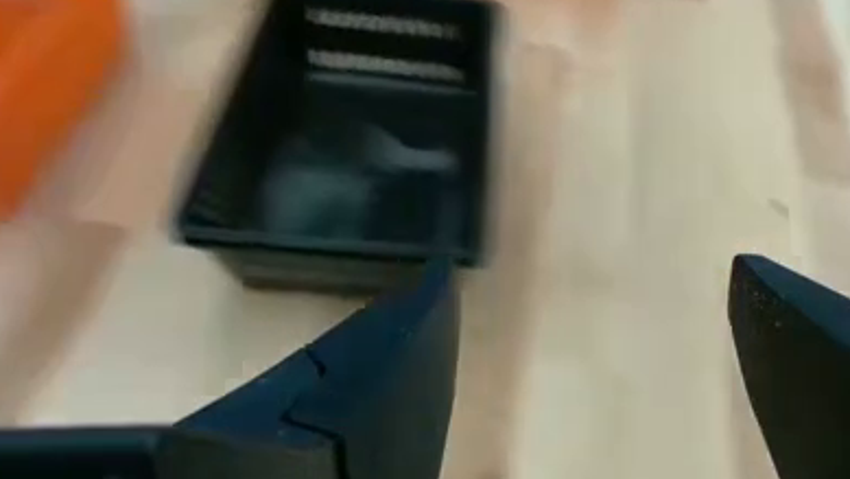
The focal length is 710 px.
Determine how far the end effector tips are from the black basket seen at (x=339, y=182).
[A] 48.0cm [B] 24.2cm
Answer:
B
